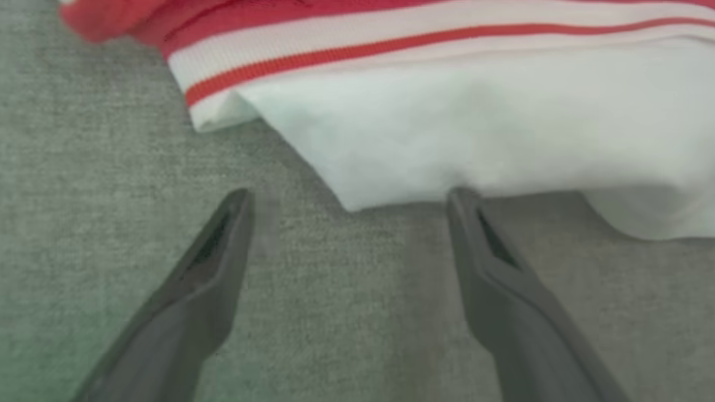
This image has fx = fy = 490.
### What's the as-the-crow-flies distance from pixel <598, 286> to the white sleeve located at <543, 130>? Tell me briefly.
Around 55 mm, point to point.

### Would you say pixel <338, 307> or pixel <598, 286> is farther from the camera? Answer in a sentence.
That's pixel <598, 286>.

### Compute the depth of pixel <50, 214> in camera coordinates. Tell me briefly.
Roughly 94 mm from the viewpoint.

### Guess how far pixel <492, 47> is from the lens. Tell me briefly.
Close to 117 mm.

### Which of the two, pixel <573, 280> or pixel <56, 69>, is further from the camera? Tell me briefly.
Probably pixel <573, 280>.

### How far apart are pixel <573, 280> and pixel <56, 69> in real space, point to point? Tell me briefly.
approx 138 mm

### Is the separation between the white sleeve located at <543, 130> and the camera under 66 mm?
nope

### Could you estimate how far pixel <327, 223> is from the camera? Answer in a sentence.
The depth is 117 mm.

